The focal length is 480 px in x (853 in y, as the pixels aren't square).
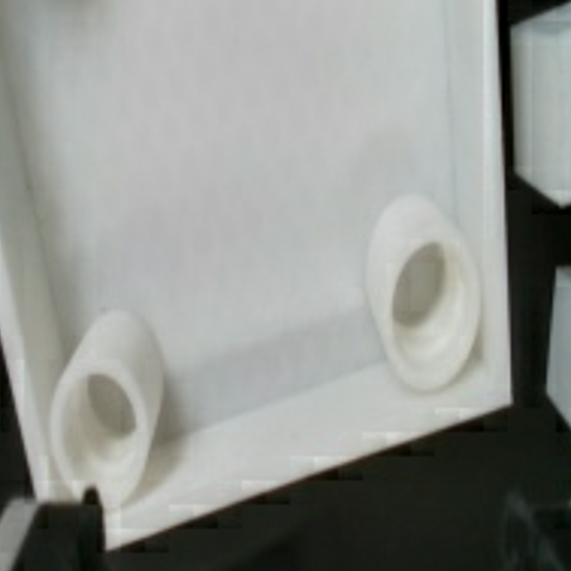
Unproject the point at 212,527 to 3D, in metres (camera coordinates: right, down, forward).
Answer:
(-0.031, 0.058, 0.202)

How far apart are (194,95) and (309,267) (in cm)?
5.5

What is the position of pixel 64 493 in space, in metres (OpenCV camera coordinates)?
(-0.076, 0.041, 0.163)

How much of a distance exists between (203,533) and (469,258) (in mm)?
122

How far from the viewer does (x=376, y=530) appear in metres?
0.208

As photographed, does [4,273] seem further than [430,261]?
No

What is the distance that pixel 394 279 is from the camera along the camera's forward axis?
15.6 cm

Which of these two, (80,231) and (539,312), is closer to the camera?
(80,231)

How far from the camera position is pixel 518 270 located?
192 millimetres

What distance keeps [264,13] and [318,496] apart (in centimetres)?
11.2

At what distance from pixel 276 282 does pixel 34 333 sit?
84mm

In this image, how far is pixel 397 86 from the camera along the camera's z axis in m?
0.171

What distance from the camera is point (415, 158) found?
0.175 metres

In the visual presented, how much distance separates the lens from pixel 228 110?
16.8 centimetres

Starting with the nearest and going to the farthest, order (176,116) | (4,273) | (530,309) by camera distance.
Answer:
(4,273), (176,116), (530,309)

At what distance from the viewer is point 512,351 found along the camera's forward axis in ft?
0.649

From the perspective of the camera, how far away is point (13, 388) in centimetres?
15.2

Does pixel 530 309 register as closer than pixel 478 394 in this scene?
No

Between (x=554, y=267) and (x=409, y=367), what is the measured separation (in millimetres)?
76

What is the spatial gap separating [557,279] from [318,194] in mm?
98

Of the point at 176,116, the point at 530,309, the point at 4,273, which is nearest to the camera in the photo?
the point at 4,273

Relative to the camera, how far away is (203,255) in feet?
0.580

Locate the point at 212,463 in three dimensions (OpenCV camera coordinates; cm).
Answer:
(-2.6, 3.6, 17.1)
